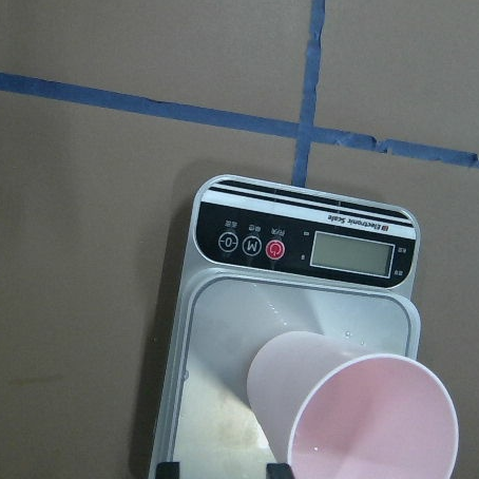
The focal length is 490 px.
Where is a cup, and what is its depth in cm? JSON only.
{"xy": [343, 413], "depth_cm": 26.7}
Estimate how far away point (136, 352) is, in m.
0.299
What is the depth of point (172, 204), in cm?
29.9
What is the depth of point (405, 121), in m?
0.325
